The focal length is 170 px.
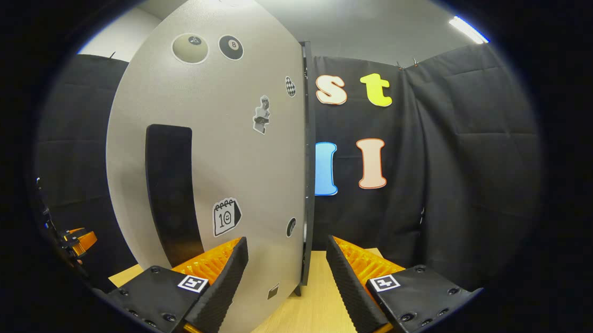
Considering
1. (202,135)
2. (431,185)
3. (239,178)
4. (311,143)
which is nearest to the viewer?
(202,135)

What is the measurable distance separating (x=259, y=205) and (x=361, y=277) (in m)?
0.160

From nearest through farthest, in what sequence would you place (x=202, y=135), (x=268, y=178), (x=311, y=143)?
(x=202, y=135) < (x=268, y=178) < (x=311, y=143)

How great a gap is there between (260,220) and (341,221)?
68.6cm

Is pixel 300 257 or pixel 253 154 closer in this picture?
pixel 253 154

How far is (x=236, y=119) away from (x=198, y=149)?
0.199ft

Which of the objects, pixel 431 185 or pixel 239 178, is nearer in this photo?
pixel 239 178

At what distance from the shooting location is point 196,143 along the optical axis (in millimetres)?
123

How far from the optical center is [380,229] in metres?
0.775

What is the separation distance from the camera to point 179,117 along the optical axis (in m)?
0.106

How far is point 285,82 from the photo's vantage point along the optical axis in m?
0.259

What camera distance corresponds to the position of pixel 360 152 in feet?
2.636

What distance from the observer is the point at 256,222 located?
203mm

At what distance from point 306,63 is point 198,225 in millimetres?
400

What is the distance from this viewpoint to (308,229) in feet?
1.143

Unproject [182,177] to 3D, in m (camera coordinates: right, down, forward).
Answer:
(-0.088, 0.010, 0.109)

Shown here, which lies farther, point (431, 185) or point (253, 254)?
point (431, 185)

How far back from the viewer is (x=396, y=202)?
2.516 feet

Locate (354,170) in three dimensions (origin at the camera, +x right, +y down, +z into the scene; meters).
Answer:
(0.288, 0.021, 0.799)

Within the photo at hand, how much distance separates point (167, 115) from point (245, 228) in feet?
0.523

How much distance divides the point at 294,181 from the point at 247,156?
0.131 m

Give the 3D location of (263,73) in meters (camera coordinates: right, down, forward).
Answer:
(-0.045, -0.148, 0.200)

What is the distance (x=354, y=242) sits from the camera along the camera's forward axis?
31.05 inches
